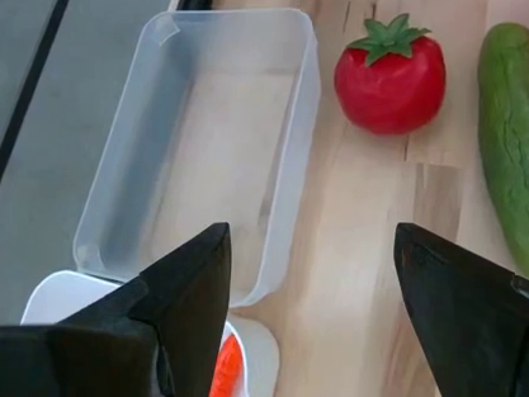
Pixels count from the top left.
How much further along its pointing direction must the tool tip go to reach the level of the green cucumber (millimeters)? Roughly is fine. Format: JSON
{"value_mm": 116}
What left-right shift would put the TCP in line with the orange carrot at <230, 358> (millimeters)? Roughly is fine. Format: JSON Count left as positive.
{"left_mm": 39}
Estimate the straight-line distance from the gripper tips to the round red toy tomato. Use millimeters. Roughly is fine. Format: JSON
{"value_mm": 155}
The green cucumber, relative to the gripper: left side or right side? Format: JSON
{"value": "right"}
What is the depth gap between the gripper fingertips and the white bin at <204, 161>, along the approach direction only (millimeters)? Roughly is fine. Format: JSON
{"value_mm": 210}
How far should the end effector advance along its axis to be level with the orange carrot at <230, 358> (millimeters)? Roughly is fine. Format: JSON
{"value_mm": 104}
